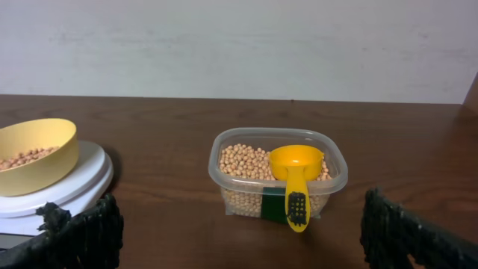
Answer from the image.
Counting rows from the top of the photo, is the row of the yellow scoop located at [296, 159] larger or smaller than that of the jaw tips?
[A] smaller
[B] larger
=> [A]
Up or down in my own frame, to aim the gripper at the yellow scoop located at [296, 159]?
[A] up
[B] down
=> [B]
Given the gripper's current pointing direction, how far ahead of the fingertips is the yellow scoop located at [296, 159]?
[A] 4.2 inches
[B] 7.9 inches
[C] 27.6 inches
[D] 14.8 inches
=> [B]
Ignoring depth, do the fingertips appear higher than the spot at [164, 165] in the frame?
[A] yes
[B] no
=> [B]
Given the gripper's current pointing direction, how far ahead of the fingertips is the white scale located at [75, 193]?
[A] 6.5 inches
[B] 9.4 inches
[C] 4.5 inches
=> [A]
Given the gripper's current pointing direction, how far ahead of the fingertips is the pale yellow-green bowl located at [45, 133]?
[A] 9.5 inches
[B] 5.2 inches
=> [A]
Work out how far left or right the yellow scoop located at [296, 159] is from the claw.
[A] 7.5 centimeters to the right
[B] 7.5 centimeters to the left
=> [A]
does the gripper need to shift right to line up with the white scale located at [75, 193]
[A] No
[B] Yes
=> [A]
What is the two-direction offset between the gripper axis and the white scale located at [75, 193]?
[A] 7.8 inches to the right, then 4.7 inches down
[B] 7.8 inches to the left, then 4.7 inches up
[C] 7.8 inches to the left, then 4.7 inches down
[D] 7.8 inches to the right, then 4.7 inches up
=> [C]
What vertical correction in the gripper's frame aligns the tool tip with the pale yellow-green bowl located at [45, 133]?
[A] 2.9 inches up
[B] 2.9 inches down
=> [B]
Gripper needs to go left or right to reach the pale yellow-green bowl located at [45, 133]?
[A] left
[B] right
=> [A]
